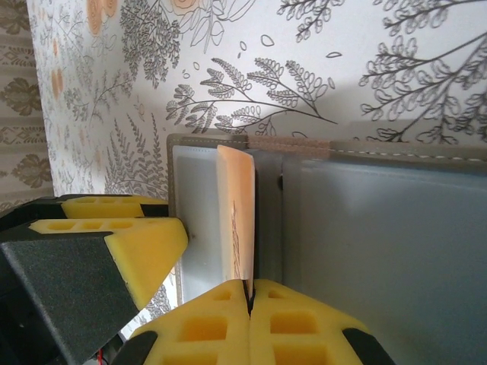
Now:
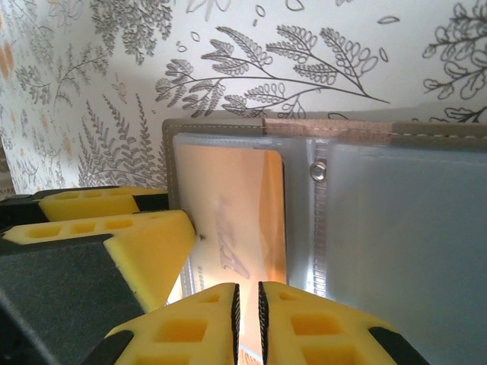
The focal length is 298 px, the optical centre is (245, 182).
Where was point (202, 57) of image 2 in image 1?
[200, 83]
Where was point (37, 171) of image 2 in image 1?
[73, 180]
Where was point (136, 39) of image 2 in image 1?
[153, 67]
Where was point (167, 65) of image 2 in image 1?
[175, 89]
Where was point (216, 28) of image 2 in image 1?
[211, 59]
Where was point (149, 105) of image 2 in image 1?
[161, 123]
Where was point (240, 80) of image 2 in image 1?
[228, 102]
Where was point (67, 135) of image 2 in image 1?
[98, 148]
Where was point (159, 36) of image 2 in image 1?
[170, 65]
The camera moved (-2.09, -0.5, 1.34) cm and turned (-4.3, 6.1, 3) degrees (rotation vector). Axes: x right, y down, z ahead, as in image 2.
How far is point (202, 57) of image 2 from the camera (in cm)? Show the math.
In image 1: (200, 83)
Lens distortion: small
Without the rotation = (200, 83) rotated by (4.3, -6.1, -3) degrees = (159, 58)
Parallax in x = 159 − 202 = -43 px
Pixels from centre = 159 − 245 = -86 px
Depth = (focal length × move right − pixels from centre × move ahead) ÷ parallax = (298 × (-2.09) − (-86) × 1.34) ÷ (-43) = (-622.82 − (-115.24)) ÷ (-43) = -507.58 ÷ (-43) = 11.8 cm
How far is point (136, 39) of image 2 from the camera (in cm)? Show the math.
In image 1: (153, 67)
Lens distortion: small
Without the rotation = (153, 67) rotated by (4.3, -6.1, -3) degrees = (106, 41)
Parallax in x = 106 − 136 = -30 px
Pixels from centre = 106 − 245 = -139 px
Depth = (focal length × move right − pixels from centre × move ahead) ÷ parallax = (298 × (-2.09) − (-139) × 1.34) ÷ (-30) = (-622.82 − (-186.26)) ÷ (-30) = -436.56 ÷ (-30) = 14.6 cm
